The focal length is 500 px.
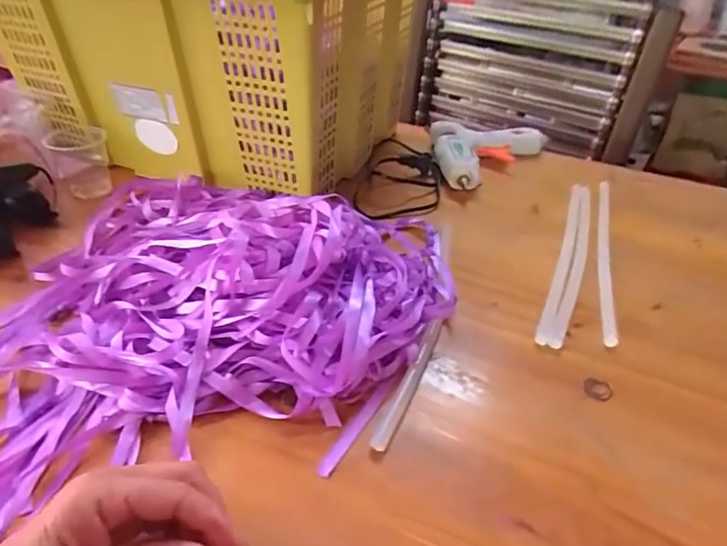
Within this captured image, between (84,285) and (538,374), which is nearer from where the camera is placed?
(538,374)

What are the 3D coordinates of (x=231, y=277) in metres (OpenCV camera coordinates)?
(-0.111, 0.004, 0.417)

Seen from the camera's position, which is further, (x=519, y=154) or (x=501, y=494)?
(x=519, y=154)

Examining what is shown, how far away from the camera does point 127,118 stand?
24.25 inches

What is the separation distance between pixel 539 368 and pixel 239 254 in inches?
10.67

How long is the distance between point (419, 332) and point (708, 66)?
1261mm

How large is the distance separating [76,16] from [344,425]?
2.109 feet

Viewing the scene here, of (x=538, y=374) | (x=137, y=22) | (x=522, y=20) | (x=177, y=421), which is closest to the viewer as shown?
(x=177, y=421)

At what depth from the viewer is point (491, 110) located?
1.381 metres

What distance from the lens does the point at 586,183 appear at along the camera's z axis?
0.662 meters

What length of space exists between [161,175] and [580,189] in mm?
560

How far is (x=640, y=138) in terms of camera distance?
1.378m

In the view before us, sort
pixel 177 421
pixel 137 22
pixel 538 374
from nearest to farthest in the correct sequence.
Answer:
pixel 177 421, pixel 538 374, pixel 137 22

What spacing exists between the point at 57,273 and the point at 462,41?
52.74 inches

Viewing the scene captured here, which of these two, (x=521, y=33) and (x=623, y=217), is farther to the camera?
(x=521, y=33)

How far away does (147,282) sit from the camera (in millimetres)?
449

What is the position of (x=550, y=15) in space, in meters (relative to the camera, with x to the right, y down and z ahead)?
(0.517, -0.713, 1.373)

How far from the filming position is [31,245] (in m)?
0.581

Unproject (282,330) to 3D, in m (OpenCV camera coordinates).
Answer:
(-0.064, 0.045, 0.391)

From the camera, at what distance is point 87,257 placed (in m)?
0.515

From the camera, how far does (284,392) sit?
39.3cm

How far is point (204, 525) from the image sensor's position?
0.854ft

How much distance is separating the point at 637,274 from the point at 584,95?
870 mm
